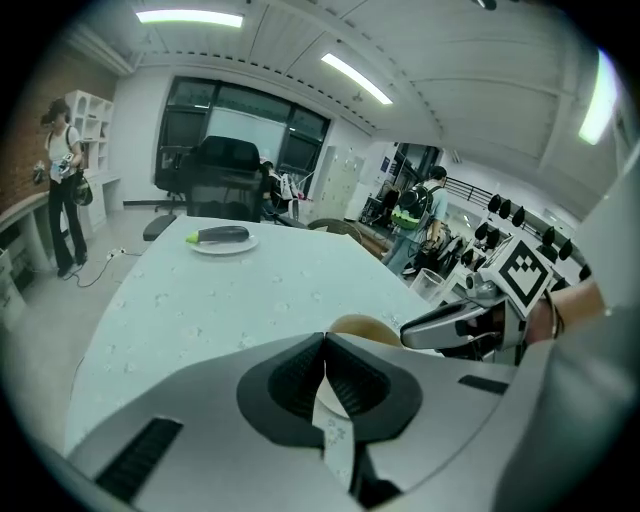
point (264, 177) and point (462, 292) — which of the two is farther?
point (462, 292)

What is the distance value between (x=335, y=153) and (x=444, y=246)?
2.82m

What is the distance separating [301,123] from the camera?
109.08 inches

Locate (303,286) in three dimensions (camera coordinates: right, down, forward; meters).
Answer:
(-0.042, 0.060, 0.321)

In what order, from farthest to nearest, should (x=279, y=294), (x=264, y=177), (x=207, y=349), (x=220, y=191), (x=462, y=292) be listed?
(x=462, y=292) > (x=264, y=177) > (x=220, y=191) > (x=279, y=294) > (x=207, y=349)

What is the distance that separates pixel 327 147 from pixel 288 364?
3.93 metres

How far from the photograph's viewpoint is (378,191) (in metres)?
4.45

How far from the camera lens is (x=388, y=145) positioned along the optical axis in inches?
144.94

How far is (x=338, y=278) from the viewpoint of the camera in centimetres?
39.1

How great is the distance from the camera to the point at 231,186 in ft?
2.43

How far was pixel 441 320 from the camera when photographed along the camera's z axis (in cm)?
14.2

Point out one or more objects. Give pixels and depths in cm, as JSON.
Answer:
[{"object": "dark eggplant", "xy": [223, 234], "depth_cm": 33.5}, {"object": "black office chair", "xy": [225, 170], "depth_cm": 68.0}]

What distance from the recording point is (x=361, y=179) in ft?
12.92

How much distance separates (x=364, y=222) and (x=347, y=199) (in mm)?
942

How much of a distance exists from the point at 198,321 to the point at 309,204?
352.3 cm

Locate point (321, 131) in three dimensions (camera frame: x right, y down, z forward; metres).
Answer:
(-0.037, -3.127, 3.071)

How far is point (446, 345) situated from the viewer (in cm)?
12.6

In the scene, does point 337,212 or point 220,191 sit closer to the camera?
point 220,191
